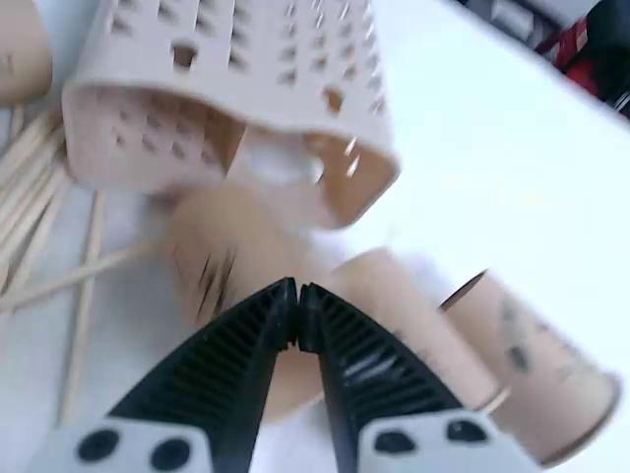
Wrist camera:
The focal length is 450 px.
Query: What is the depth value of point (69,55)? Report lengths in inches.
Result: 11 in
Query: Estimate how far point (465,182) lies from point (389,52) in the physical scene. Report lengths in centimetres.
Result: 13 cm
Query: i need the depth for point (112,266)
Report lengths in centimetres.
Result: 22 cm
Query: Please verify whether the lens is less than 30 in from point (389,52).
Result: yep
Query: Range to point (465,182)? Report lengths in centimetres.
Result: 36 cm
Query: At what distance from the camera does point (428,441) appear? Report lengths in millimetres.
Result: 74 mm
